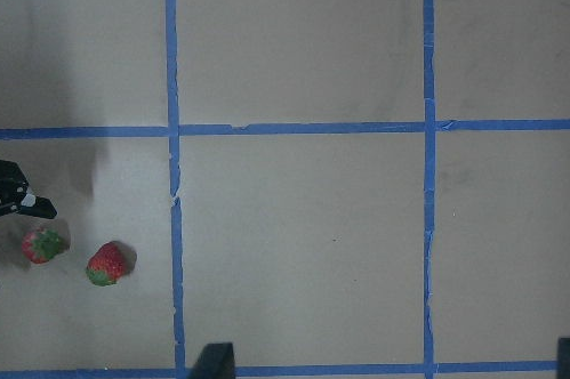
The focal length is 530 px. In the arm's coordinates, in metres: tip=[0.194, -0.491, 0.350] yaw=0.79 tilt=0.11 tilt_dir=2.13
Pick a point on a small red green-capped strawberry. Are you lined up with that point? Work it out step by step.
Small red green-capped strawberry: at (42, 243)
Where the gripper would land: (360, 222)
Gap right in the image: about -0.291 m
Gap up in the image: about -0.010 m
Image right, in the arm's axes = (cos(yaw), sin(yaw)) = (cos(0.79), sin(0.79)) = (0.704, 0.710)
Image up, in the arm's axes = (-sin(yaw), cos(yaw)) = (-0.710, 0.704)
Move = gap right * image right + gap up * image up = -0.291 * (0.704, 0.710) + (-0.010) * (-0.710, 0.704) = (-0.198, -0.214) m
Target = tip + move = (0.194, -0.491) + (-0.198, -0.214) = (-0.004, -0.705) m
Distance to move = sqrt((-0.198)^2 + (-0.214)^2) = 0.292 m
Lined up (within 0.02 m)? 0.292 >= 0.02, so no
